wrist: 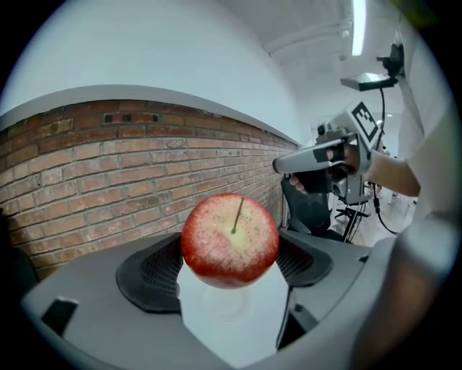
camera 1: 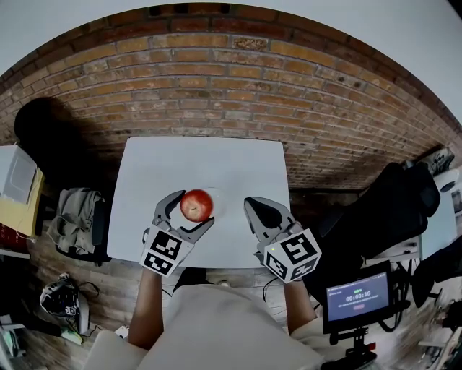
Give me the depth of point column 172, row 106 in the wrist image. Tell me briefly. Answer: About 41.2 centimetres from the camera.
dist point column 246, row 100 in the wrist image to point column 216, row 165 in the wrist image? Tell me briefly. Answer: About 46.0 centimetres, straight-line.
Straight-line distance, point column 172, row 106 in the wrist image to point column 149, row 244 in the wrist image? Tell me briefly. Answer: About 57.1 centimetres, straight-line.
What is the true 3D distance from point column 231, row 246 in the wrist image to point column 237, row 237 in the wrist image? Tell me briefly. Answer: 0.6 centimetres or so.
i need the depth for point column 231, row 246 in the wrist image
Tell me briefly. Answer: 5.4 centimetres or so.
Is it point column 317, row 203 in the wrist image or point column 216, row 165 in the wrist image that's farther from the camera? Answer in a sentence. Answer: Point column 317, row 203 in the wrist image is further away.
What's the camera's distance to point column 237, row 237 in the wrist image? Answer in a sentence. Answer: The depth is 5.8 centimetres.
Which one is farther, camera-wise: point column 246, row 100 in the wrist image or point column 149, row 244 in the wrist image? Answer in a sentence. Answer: That would be point column 246, row 100 in the wrist image.
